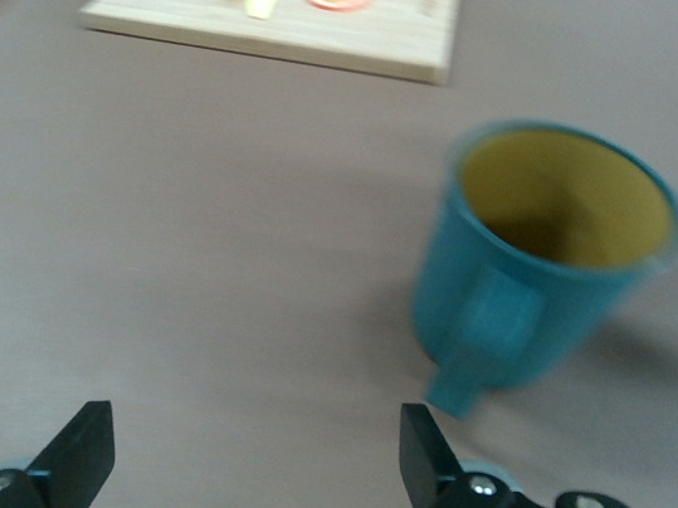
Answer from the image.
With the gripper as reference, the cup at pixel (x=544, y=269) sits to the right.
Measured along the approach axis, the fingertips are short of the cutting board at pixel (x=409, y=34) by 10.9 inches.
The approach-axis offset between the TCP and the cup at pixel (x=544, y=269) is 0.2 inches.
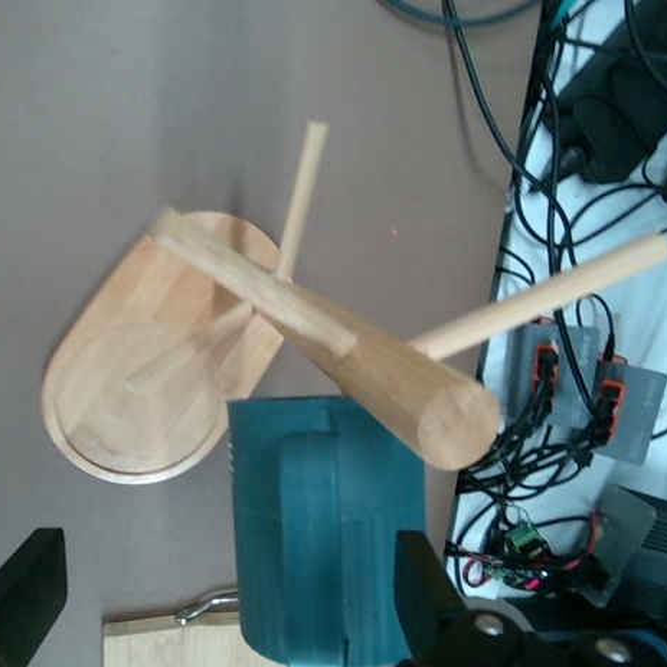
With the gripper as reference, the cup at pixel (x=324, y=535) sits to the right.
Measured along the approach axis, the fingertips are short of the cup at pixel (x=324, y=535) by 0.5 inches.
